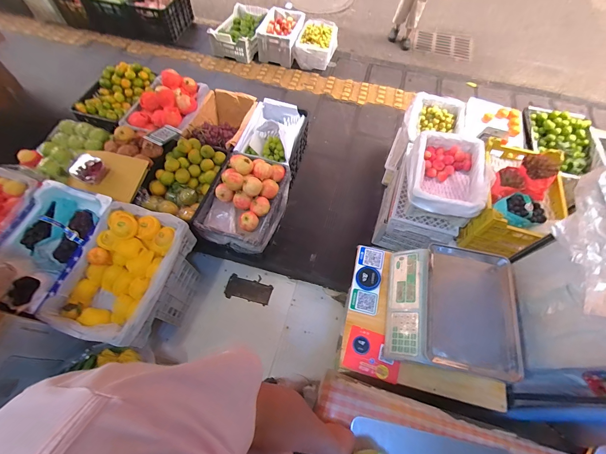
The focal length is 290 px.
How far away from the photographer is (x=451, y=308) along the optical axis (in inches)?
30.70

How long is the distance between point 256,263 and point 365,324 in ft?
2.963

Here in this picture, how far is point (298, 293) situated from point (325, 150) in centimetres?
100.1

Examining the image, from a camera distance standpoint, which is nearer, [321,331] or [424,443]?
[424,443]

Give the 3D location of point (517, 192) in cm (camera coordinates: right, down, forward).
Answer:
(85.3, -13.5, 114.2)

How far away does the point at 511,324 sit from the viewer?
757 millimetres

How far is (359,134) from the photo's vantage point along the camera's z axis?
6.895ft

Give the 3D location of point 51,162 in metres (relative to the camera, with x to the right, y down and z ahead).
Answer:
(-1.240, -0.319, 1.418)

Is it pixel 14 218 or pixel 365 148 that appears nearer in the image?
pixel 14 218

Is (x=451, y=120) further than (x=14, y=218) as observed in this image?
Yes

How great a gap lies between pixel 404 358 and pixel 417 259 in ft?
0.946

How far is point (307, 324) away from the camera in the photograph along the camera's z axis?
153.8 cm

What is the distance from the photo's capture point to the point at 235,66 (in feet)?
8.117

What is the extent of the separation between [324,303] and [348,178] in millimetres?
833

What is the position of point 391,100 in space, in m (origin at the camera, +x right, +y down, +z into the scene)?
(0.728, -1.046, 2.368)

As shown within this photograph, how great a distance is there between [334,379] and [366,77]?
2.520 metres

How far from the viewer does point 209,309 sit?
5.051 ft

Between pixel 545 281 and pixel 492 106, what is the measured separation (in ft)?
4.103

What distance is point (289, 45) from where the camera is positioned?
2.392m

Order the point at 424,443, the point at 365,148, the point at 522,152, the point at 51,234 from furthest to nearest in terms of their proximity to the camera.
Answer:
the point at 365,148 → the point at 522,152 → the point at 51,234 → the point at 424,443

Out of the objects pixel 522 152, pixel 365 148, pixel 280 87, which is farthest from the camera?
pixel 280 87

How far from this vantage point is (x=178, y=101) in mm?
1692

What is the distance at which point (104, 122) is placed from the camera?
1.788 metres
